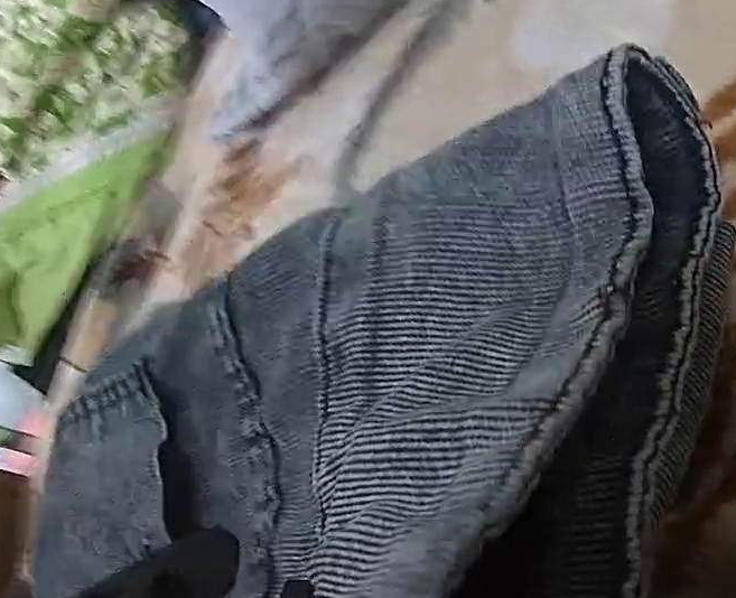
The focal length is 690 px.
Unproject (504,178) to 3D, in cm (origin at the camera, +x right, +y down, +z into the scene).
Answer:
(2.3, -2.1, 11.6)

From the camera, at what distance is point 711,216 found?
9.9cm

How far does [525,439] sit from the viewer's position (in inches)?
3.26

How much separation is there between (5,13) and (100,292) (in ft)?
1.053

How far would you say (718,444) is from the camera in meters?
0.125

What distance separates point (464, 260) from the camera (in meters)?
0.118

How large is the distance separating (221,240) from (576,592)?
0.376m

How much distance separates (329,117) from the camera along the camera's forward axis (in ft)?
1.196

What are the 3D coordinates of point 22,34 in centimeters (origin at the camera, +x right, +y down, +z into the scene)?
(-33.3, -26.8, 57.6)

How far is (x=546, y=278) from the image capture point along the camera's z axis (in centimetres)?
10.3

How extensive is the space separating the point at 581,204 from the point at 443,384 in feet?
0.118

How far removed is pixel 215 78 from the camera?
543 mm

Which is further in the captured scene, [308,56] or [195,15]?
[195,15]

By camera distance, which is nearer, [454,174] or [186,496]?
[454,174]

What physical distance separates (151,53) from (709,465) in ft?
1.874

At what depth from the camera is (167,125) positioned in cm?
57.6

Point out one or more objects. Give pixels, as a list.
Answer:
- pants [408, 354]

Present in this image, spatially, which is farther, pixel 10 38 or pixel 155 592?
pixel 10 38
